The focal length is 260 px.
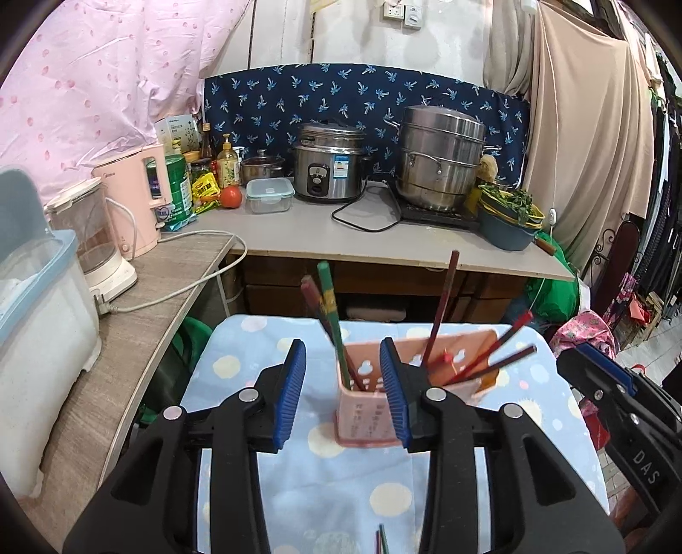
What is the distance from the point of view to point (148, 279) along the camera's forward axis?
16.70 inches

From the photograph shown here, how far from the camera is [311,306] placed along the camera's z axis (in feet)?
0.688

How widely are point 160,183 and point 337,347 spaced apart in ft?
1.841

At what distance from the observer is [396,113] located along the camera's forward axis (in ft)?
2.959

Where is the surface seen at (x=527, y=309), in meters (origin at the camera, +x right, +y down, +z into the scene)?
(0.760, 0.134, 0.877)

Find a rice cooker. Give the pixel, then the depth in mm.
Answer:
(328, 170), 774 mm

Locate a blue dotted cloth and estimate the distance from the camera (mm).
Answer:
(341, 490), 235 mm

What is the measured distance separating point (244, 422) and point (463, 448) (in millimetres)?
62

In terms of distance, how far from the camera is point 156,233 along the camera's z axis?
0.529 metres

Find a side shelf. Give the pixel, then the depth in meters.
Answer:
(151, 331), 0.325 meters

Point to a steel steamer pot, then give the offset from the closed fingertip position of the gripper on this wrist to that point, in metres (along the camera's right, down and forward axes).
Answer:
(443,161), offset (0.293, -0.367, 0.533)

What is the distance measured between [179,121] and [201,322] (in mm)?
795

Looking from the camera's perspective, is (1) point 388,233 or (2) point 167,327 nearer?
(2) point 167,327

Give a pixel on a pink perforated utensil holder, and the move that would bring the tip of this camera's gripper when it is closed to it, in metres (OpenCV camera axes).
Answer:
(371,409), offset (0.028, 0.090, 0.093)

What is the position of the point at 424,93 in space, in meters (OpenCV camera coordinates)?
(0.334, -0.742, 0.836)

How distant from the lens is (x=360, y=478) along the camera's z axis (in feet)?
0.815

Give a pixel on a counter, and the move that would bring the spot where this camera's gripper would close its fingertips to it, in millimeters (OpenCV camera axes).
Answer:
(383,238), offset (110, -136, 555)

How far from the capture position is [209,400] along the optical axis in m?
0.318

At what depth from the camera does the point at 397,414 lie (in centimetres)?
8.0

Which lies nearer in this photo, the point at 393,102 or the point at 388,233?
the point at 388,233

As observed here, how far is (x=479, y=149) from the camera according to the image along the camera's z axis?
66.4 cm

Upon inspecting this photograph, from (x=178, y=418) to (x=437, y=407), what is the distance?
0.265 feet

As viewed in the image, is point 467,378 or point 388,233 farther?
point 388,233
